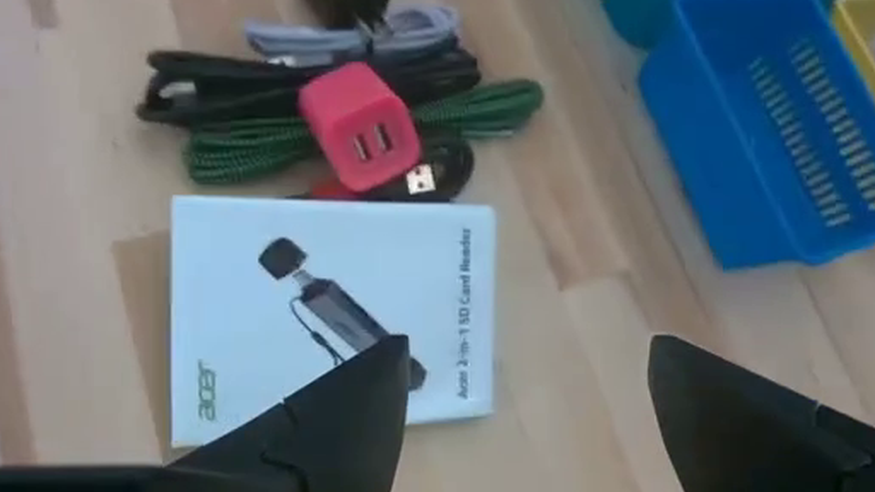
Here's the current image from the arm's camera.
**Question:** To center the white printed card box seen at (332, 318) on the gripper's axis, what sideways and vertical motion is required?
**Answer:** Left: 6.4 cm, down: 3.4 cm.

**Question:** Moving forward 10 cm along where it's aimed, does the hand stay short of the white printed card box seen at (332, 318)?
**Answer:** No.

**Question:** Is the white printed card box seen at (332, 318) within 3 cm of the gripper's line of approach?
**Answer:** No.

